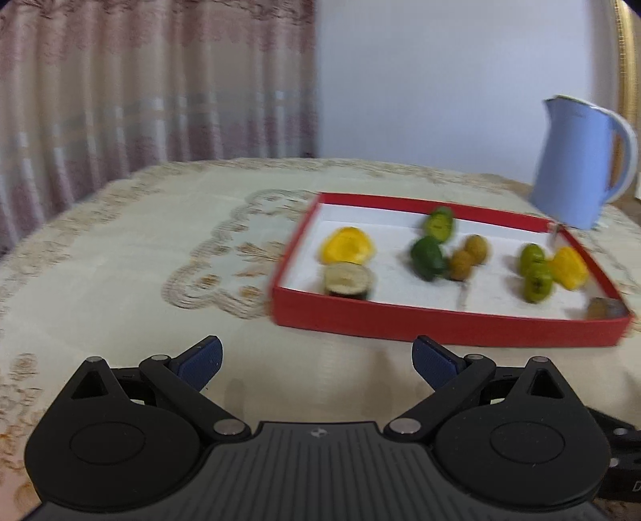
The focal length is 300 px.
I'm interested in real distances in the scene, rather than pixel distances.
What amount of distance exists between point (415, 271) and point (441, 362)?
163 millimetres

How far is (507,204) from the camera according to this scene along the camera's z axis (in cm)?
44.3

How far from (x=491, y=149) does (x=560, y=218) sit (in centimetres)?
76.8

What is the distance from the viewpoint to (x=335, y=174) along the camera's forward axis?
0.524 metres

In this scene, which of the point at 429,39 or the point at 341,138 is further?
the point at 341,138

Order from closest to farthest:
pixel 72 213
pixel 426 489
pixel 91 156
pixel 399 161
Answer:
1. pixel 426 489
2. pixel 72 213
3. pixel 91 156
4. pixel 399 161

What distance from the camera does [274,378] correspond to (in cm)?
16.9

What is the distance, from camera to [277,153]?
48.24 inches

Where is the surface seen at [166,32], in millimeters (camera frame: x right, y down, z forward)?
(-454, -697, 600)

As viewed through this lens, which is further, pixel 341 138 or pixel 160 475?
pixel 341 138

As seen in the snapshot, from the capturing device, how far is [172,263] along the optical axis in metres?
0.277

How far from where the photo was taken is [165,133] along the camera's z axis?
0.766 metres

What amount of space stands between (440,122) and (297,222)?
101.1 centimetres

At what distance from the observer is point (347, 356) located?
184mm

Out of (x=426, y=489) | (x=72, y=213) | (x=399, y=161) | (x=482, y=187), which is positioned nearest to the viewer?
(x=426, y=489)

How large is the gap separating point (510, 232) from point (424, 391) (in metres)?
0.259

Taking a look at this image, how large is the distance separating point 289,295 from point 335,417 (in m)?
0.079

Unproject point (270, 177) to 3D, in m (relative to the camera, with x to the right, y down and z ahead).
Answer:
(-0.084, -0.155, 0.507)

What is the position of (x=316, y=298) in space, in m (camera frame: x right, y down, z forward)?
(-0.001, 0.020, 0.183)

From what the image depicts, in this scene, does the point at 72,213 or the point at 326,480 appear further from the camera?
the point at 72,213

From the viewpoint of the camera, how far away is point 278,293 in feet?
0.619

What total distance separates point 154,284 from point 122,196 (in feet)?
1.125

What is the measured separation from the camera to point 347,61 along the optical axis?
1.064m
